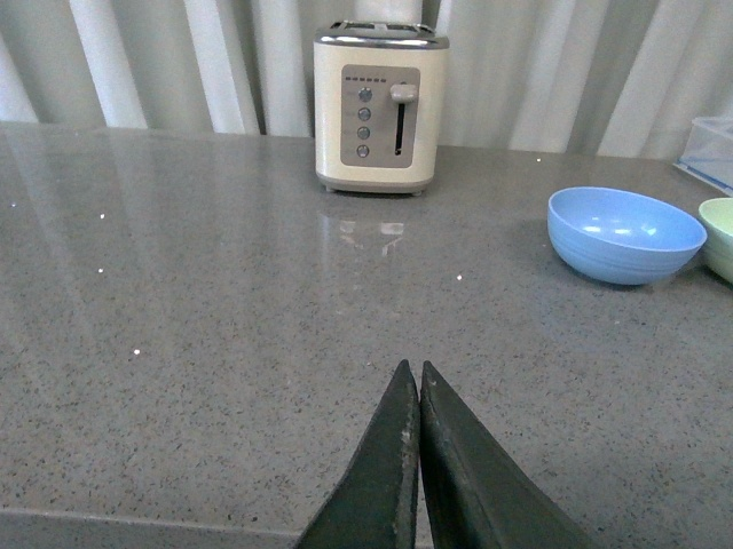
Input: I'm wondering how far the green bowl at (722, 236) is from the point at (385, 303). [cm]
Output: 31.0
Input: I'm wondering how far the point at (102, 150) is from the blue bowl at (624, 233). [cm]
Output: 73.7
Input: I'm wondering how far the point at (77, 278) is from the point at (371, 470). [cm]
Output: 41.9
